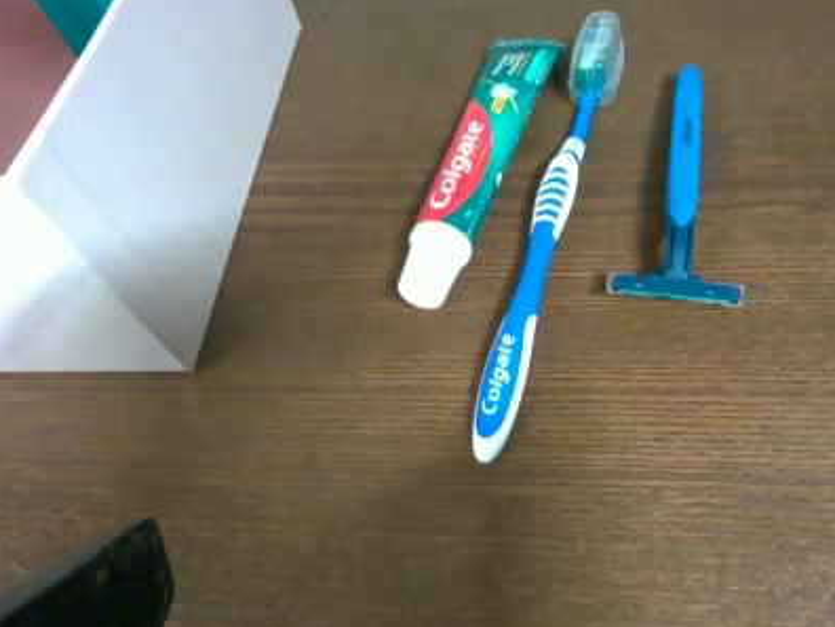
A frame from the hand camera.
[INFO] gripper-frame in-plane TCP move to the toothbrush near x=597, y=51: 3.9 cm right, 5.0 cm up
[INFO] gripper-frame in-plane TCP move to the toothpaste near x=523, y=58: 1.0 cm right, 4.6 cm up
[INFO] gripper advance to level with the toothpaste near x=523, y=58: 23.4 cm
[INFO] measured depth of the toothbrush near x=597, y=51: 27.1 cm
